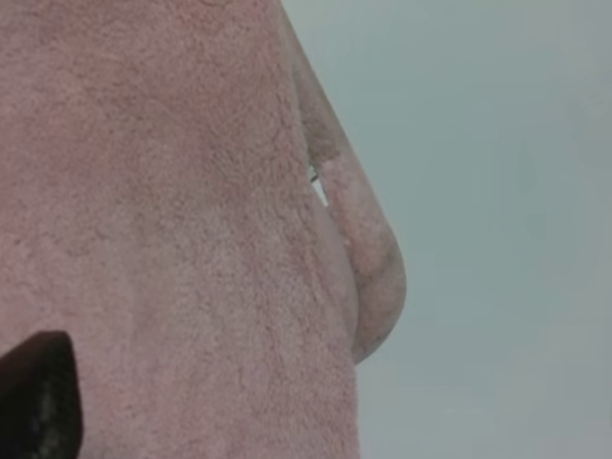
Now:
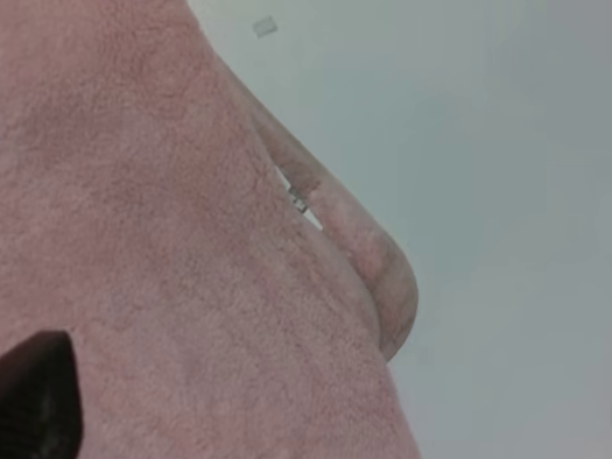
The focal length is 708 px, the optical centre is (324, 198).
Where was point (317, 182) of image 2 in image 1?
[336, 152]
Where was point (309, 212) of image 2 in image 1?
[318, 183]
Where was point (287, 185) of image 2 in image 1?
[305, 146]
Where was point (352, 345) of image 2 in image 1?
[327, 344]
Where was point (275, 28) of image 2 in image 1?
out of view
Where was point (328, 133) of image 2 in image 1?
[362, 102]
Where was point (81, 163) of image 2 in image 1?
[83, 49]
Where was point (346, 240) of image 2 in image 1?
[350, 226]
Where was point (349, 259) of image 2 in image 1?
[346, 248]
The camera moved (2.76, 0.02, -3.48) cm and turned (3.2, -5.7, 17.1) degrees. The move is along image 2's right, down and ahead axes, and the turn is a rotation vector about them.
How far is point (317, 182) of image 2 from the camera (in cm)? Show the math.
Same point in image 1: (336, 152)
Lens distortion: small
Corrected for the turn = (336, 152) rotated by (-3.2, 5.7, -17.1) degrees = (397, 179)
Shift in x = 397 - 317 = 80 px
Pixels from centre = 397 - 324 = 73 px
Depth = (focal length · move right - pixels from centre · move ahead) / shift = (708 · 2.76 - 73 · (-3.48)) / 80 = (1954.08 - (-254.04)) / 80 = 2208.12 / 80 = 27.6 cm
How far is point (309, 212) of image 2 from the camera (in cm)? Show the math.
Same point in image 1: (318, 183)
Lens distortion: small
Corrected for the turn = (318, 183) rotated by (-3.2, 5.7, -17.1) degrees = (389, 214)
Shift in x = 389 - 309 = 80 px
Pixels from centre = 389 - 324 = 65 px
Depth = (focal length · move right - pixels from centre · move ahead) / shift = (708 · 2.76 - 65 · (-3.48)) / 80 = (1954.08 - (-226.2)) / 80 = 2180.28 / 80 = 27.3 cm
